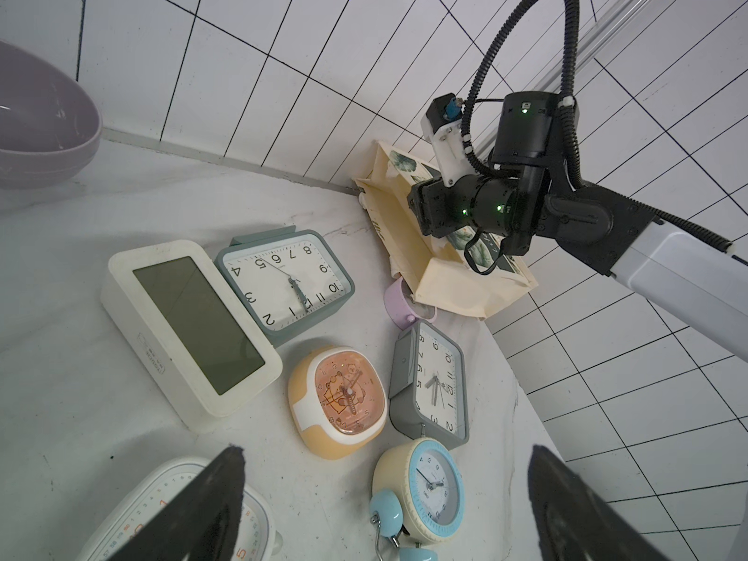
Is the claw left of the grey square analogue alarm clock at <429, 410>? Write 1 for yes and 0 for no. 1
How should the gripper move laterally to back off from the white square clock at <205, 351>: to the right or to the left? right
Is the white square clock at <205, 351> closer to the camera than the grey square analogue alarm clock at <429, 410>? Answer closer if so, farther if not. closer
